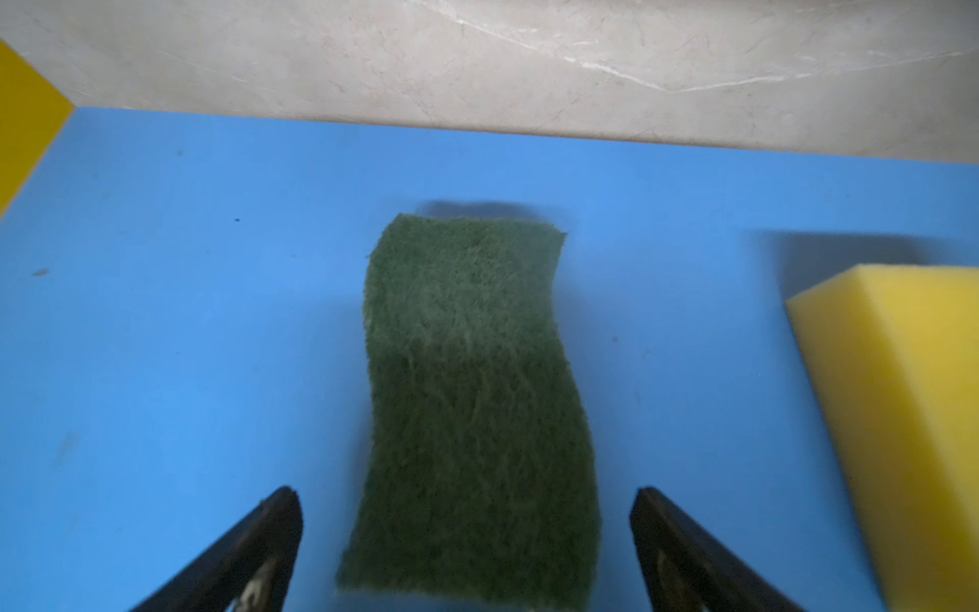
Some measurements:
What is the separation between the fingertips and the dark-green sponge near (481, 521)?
0.8 centimeters
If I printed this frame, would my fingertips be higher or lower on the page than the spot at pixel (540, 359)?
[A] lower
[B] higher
A
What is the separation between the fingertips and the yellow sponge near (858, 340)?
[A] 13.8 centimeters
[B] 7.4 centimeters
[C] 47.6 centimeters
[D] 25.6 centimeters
A
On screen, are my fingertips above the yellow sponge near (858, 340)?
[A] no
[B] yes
A
